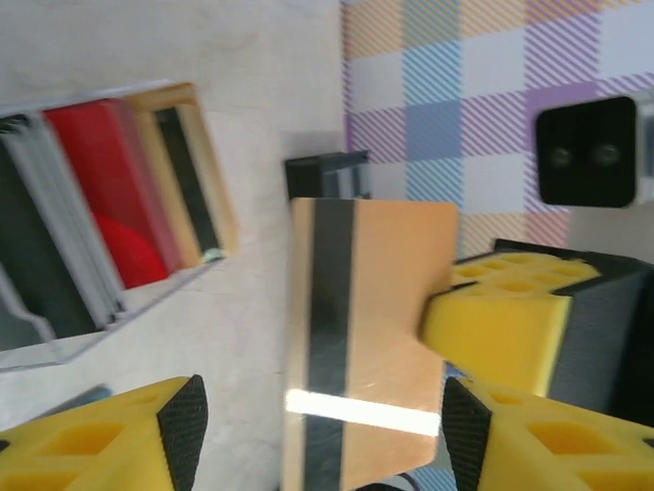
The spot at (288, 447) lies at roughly 4.2 in from the camera.
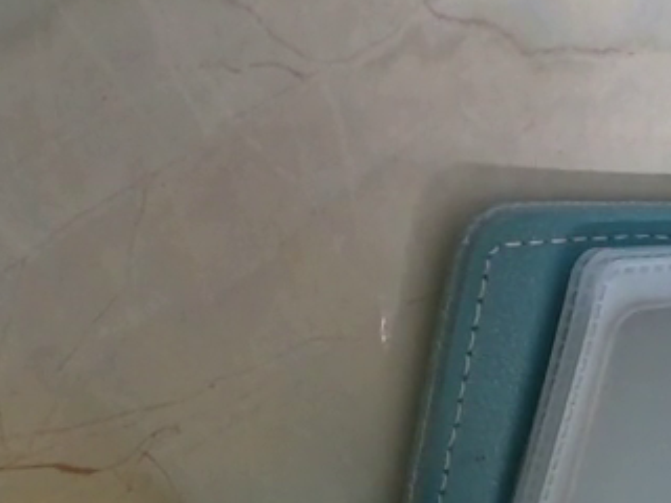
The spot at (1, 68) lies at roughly 2.5 in from the camera.
